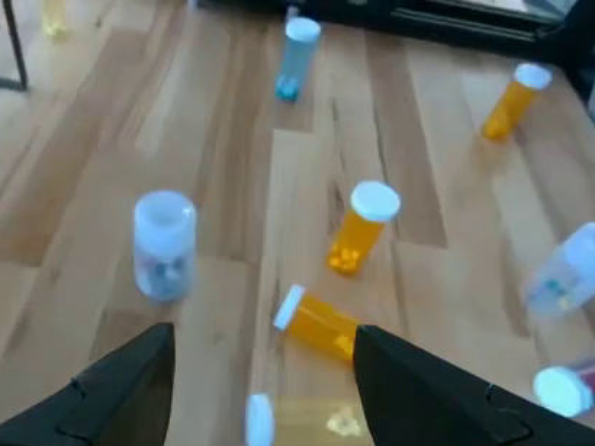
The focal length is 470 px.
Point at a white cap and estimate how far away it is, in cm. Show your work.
Pixel: (375, 198)
Endpoints: (351, 201), (399, 201)
Size in pixels = 399 - 351 = 48 px
Physical size ≈ 2.8 cm
Depth = focal length · physical size / size in pixels = 470 · 2.8 / 48 = 27.4 cm
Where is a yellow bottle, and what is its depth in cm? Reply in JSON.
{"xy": [533, 77], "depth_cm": 37.1}
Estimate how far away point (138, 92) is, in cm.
39.2
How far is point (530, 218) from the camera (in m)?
0.36
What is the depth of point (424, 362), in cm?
8.4
